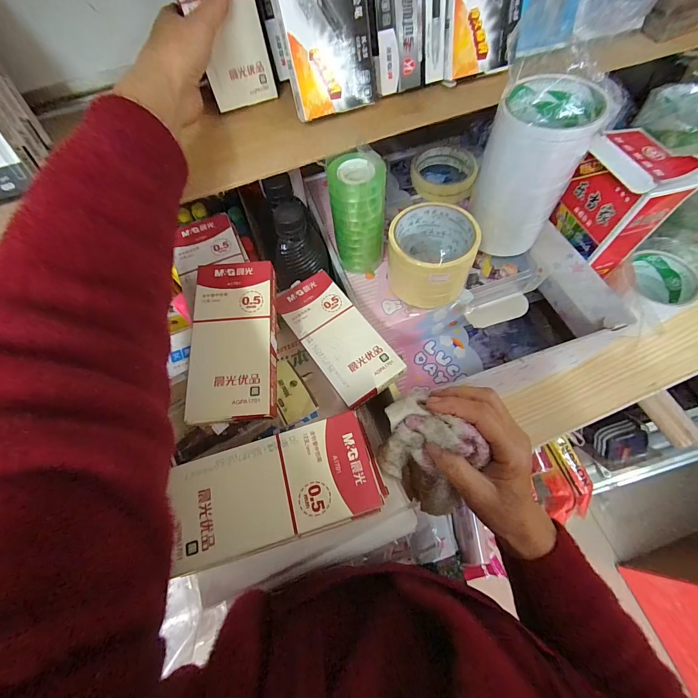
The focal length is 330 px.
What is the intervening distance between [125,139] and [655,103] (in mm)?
533

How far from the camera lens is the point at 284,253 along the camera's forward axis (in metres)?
0.366

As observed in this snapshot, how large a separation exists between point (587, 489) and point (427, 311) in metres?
0.518

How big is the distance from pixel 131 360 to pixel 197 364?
86 mm

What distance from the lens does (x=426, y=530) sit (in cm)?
51.3

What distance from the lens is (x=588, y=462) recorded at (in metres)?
0.734

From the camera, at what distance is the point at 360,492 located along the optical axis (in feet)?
0.718

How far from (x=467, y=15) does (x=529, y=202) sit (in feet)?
0.634

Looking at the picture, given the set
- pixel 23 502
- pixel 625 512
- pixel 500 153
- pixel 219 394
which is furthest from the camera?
pixel 625 512

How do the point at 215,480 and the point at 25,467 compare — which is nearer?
the point at 25,467

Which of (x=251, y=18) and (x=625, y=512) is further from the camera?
(x=625, y=512)

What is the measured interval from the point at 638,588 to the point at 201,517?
62.02 inches

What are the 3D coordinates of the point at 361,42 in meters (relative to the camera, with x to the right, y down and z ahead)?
(0.012, -0.293, 0.314)

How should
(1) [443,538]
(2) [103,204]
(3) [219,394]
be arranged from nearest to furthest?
(2) [103,204]
(3) [219,394]
(1) [443,538]

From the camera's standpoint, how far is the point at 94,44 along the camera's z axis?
0.360 m

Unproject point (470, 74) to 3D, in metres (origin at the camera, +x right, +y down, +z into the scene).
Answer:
(0.133, -0.299, 0.357)

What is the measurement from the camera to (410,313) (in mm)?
366

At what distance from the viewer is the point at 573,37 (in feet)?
1.191

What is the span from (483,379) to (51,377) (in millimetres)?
323

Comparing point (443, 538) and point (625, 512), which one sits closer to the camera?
point (443, 538)

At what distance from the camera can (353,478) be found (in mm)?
224

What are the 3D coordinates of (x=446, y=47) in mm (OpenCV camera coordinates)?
(102, -314, 341)

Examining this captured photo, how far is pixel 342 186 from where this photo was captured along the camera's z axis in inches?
12.16
